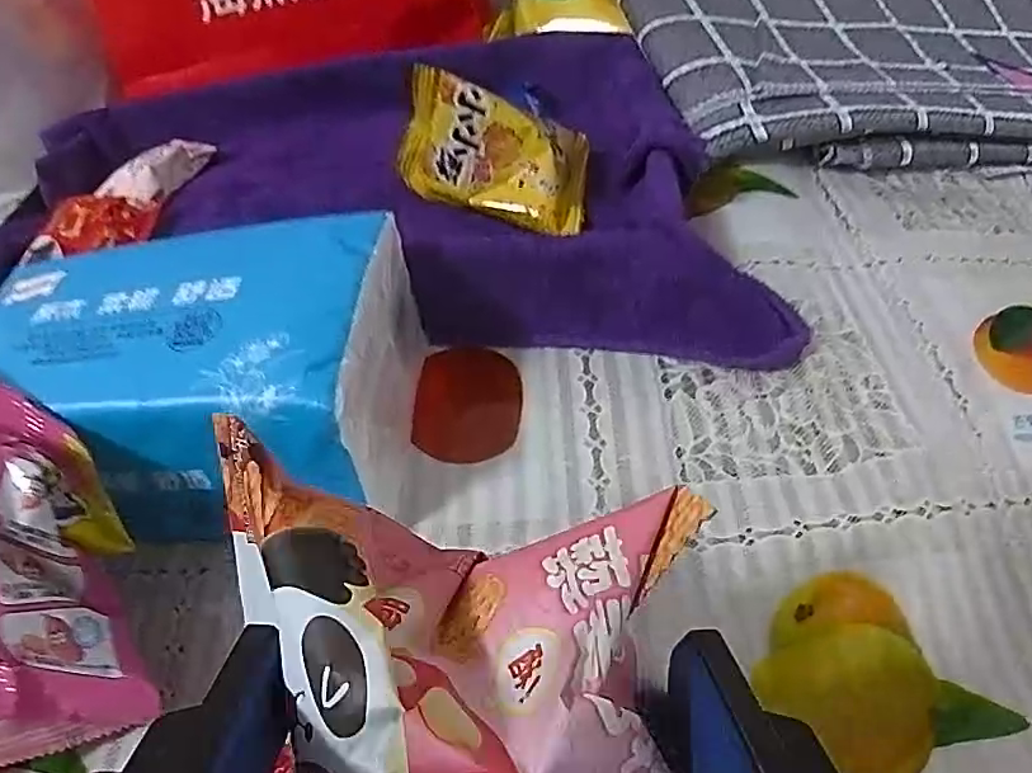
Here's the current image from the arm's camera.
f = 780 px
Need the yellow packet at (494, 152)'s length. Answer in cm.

around 7.9 cm

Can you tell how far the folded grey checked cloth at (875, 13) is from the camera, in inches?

Depth: 14.0 in.

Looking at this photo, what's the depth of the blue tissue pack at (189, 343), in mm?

I'd say 201 mm.

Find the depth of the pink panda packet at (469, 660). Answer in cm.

Depth: 10.7 cm.

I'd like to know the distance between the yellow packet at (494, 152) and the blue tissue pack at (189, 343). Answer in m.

Looks like 0.155 m.

